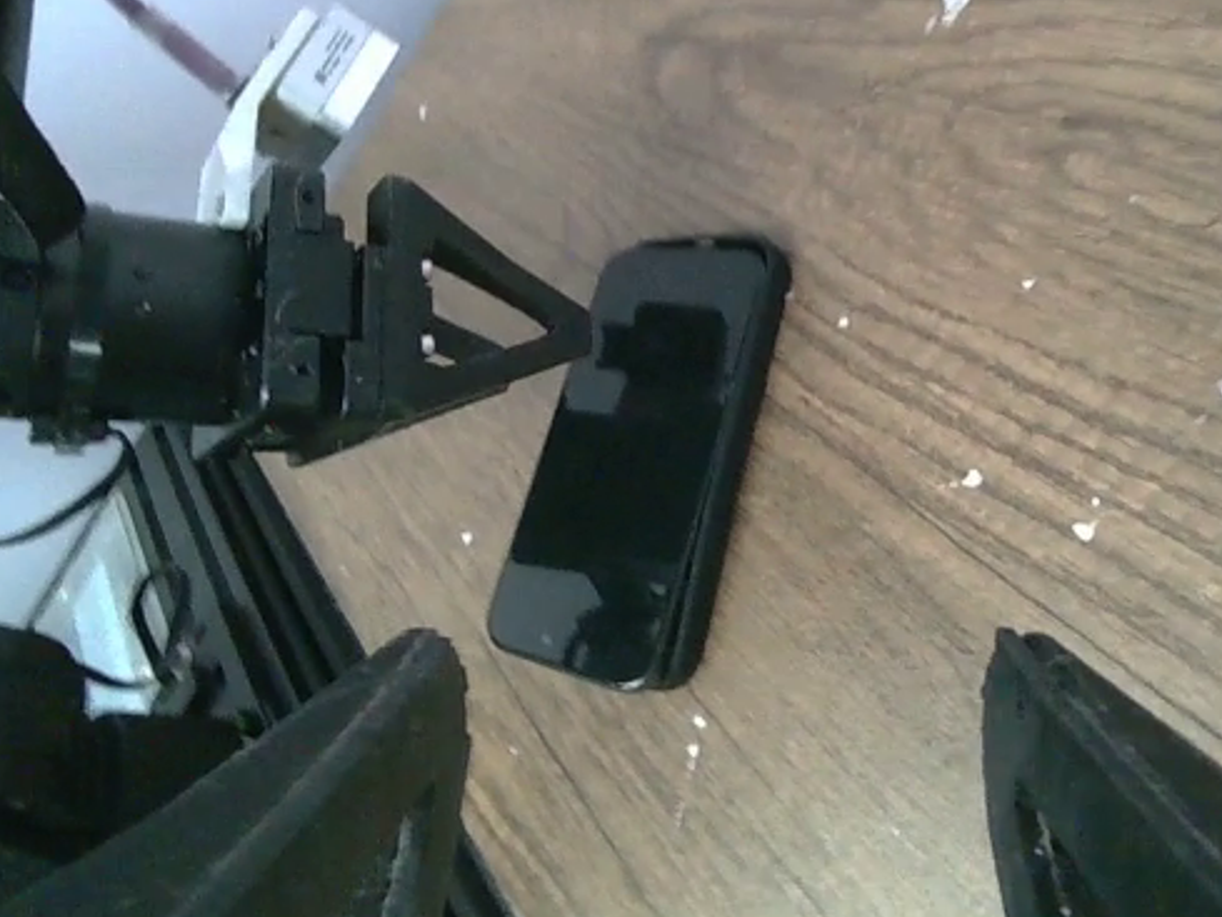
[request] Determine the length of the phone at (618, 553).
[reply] About 15.0 cm, I think.
